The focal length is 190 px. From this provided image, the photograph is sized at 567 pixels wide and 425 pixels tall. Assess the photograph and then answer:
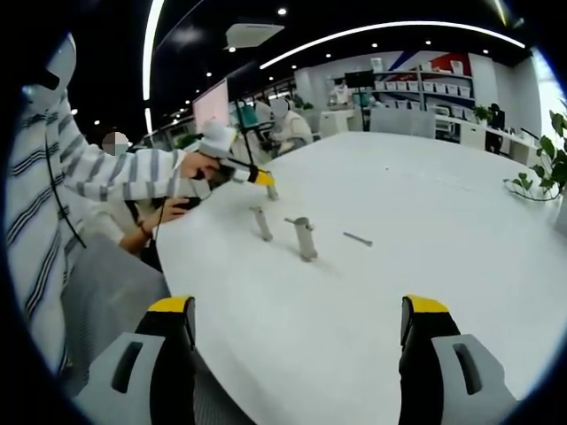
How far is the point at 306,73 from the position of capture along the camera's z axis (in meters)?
4.504

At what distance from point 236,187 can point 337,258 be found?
45.0cm

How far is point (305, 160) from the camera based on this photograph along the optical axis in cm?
68.6

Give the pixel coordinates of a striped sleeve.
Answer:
[98, 177]

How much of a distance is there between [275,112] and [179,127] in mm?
4135

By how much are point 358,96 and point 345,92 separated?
0.659 m

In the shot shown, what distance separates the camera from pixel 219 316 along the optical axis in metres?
0.209

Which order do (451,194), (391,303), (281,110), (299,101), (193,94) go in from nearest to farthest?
(391,303), (451,194), (281,110), (193,94), (299,101)

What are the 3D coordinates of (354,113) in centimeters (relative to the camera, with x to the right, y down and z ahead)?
(127.2, -210.8, 331.1)

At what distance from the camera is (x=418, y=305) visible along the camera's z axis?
76 mm

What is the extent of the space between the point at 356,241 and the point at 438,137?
160.83 inches

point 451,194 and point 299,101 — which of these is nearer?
point 451,194

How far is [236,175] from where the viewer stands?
14.35 inches

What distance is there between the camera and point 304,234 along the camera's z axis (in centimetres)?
24.3

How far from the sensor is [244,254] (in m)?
0.309

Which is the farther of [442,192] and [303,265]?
[442,192]

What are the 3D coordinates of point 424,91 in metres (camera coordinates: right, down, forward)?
(3.137, -2.967, 2.884)

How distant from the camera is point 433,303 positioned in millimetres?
73
